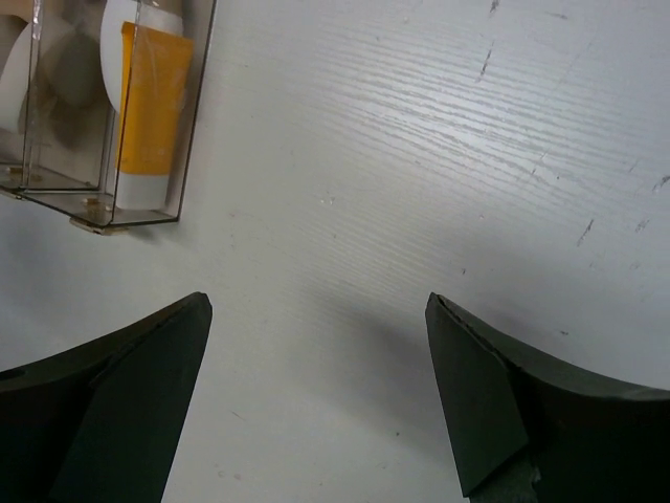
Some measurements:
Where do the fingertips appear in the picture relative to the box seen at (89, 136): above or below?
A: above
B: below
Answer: B
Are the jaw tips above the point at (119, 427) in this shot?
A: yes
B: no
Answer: A
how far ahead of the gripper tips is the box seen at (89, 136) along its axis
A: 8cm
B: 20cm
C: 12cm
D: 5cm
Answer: B
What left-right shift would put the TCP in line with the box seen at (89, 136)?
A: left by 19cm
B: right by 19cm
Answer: A
